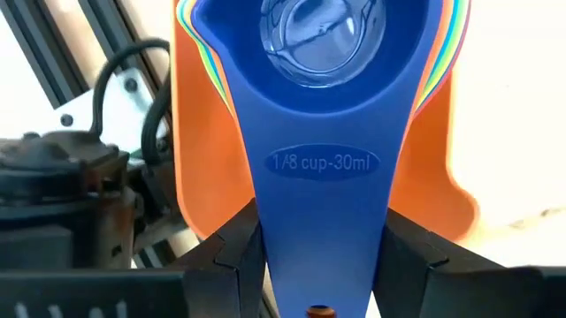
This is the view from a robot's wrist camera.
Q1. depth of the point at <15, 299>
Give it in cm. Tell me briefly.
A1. 3.6 centimetres or so.

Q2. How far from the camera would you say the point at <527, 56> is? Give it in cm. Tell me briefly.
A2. Close to 19.0 centimetres.

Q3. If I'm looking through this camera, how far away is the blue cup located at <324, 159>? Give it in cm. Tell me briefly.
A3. Depth: 6.7 centimetres.

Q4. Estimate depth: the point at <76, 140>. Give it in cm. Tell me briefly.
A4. Estimated at 10.3 centimetres.

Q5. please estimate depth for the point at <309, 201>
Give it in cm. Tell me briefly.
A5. 7.4 centimetres.

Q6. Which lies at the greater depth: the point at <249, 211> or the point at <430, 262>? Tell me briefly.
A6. The point at <249, 211> is farther.

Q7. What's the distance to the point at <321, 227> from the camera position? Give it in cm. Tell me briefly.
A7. Around 7.8 centimetres.

